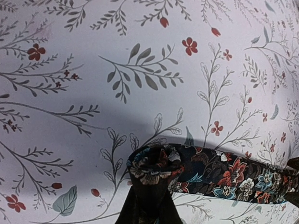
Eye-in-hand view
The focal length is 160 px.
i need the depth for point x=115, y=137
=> Approx. 117 millimetres
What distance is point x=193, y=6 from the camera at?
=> Approx. 135 millimetres
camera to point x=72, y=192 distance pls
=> Approx. 107 millimetres
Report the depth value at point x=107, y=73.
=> Approx. 114 millimetres
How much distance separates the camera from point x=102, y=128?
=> Approx. 114 millimetres
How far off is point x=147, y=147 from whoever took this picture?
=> Approx. 118 millimetres
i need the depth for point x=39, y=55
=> Approx. 98 millimetres
